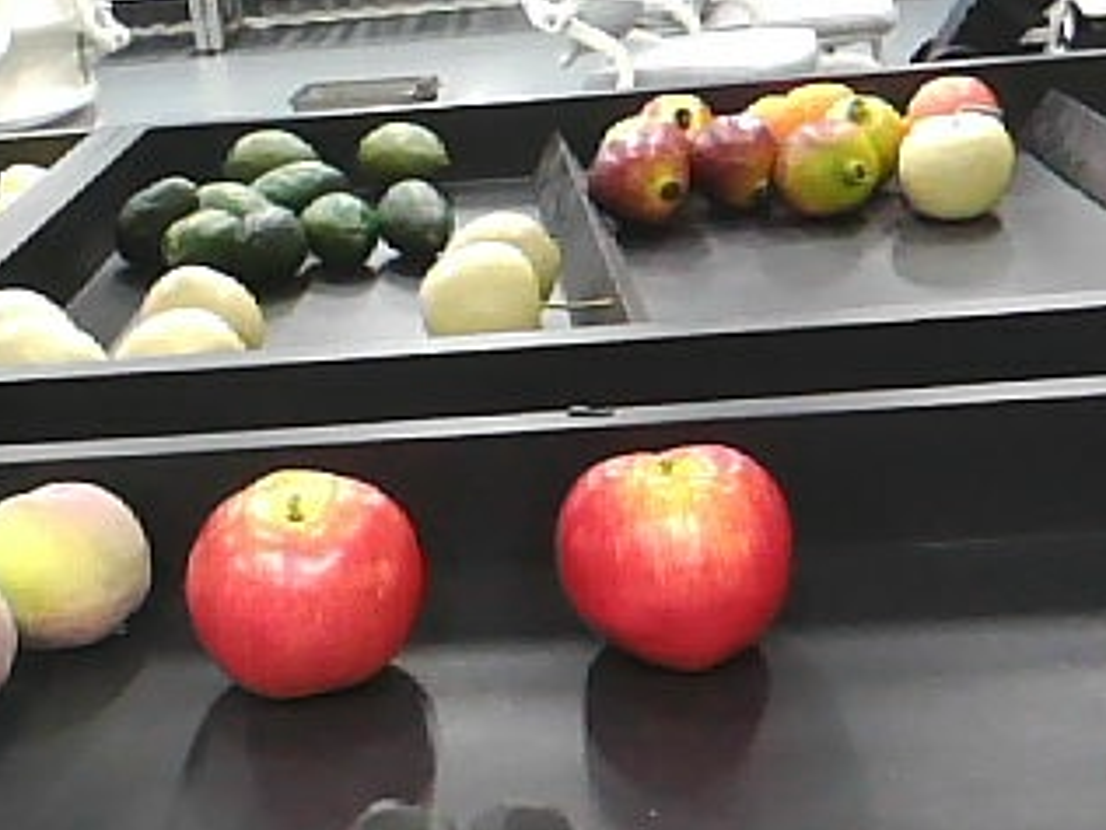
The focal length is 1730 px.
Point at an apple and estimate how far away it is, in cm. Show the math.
Location: (306, 572)
Opposite edges: (187, 584), (425, 584)
Apparent size = 425 - 187 = 238 px
Physical size ≈ 9.9 cm
Distance = focal length × physical size / apparent size = 1730 × 9.9 / 238 = 72.0 cm
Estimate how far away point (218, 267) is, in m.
1.305
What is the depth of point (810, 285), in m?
1.219
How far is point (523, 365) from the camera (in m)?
0.916
